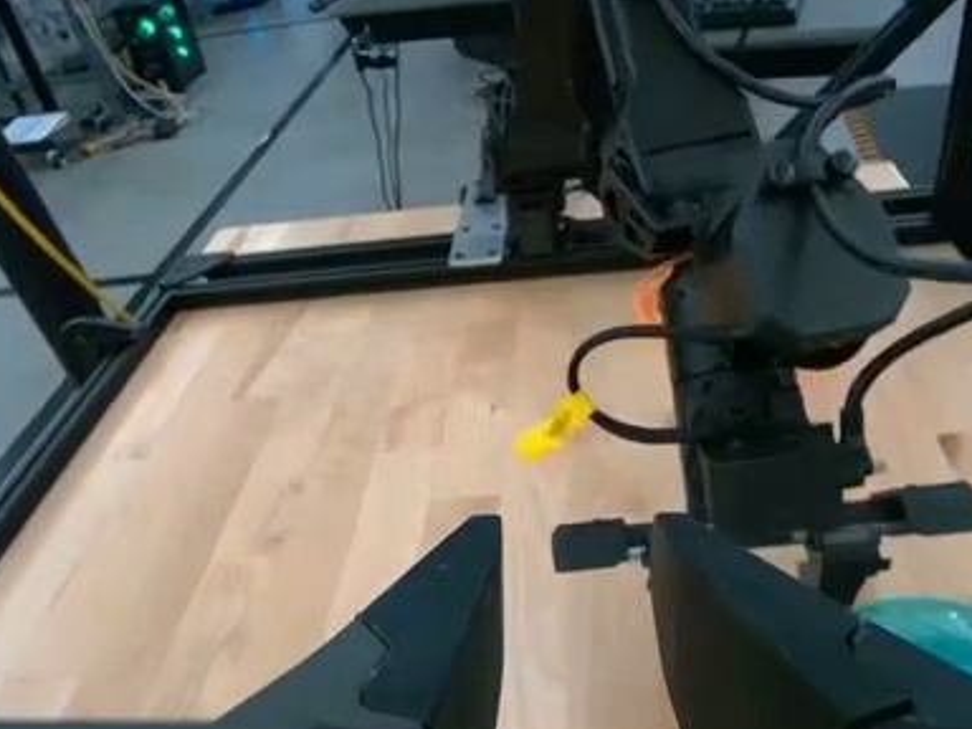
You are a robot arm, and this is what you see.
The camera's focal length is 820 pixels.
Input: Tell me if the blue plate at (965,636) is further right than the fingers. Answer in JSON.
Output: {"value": true}
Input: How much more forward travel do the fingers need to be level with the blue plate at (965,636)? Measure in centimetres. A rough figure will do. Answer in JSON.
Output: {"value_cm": 25}
